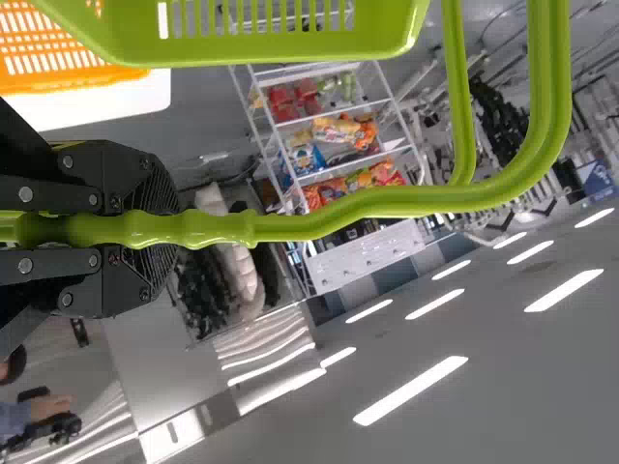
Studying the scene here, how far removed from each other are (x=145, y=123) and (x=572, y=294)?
4.646 m

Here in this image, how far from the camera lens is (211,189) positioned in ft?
11.826

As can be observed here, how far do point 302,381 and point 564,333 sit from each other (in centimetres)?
258.0

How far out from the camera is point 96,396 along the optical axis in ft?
11.344

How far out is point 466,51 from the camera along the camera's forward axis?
11.400 feet

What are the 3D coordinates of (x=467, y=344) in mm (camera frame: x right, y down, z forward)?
(1715, 1258, 4082)

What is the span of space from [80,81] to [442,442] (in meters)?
2.838

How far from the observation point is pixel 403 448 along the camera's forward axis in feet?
8.647

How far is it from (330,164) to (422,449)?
199.2cm

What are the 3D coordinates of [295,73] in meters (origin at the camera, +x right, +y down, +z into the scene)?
(-0.068, -0.790, 1.936)

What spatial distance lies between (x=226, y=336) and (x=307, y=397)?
131.1cm

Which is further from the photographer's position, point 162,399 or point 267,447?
point 162,399

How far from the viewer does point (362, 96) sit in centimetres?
223.7

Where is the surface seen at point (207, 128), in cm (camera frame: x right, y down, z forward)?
(-79.7, -79.0, 298.5)

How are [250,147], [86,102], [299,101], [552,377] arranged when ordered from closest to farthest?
[86,102] → [299,101] → [552,377] → [250,147]

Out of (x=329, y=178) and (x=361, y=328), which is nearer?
(x=329, y=178)

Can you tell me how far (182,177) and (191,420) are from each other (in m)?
2.349

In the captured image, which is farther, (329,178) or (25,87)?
(329,178)

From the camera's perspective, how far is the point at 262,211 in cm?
434.2

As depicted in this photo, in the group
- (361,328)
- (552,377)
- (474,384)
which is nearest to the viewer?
(552,377)

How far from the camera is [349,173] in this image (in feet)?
6.668

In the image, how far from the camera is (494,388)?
9.664 feet

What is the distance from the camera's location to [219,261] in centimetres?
382.7
